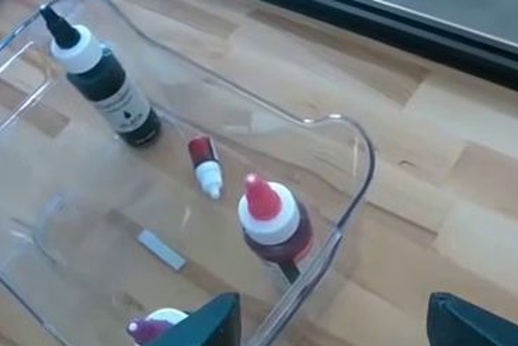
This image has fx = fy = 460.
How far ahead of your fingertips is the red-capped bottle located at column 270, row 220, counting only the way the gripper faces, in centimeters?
I'd say 9.8 centimeters.
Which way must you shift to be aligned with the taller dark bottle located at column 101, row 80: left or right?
The answer is left.
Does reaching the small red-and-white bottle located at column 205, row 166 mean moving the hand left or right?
Looks like left.
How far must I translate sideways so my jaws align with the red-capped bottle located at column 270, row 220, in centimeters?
2.5 centimeters left.
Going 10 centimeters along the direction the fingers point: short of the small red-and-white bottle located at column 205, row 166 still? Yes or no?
yes
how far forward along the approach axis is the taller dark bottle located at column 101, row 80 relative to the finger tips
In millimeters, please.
227 millimeters more.
